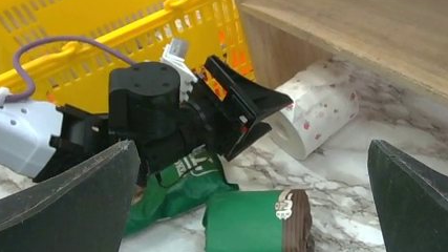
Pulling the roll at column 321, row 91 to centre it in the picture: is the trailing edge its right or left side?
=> right
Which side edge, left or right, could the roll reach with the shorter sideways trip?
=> right
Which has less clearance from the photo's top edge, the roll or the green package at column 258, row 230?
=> the roll
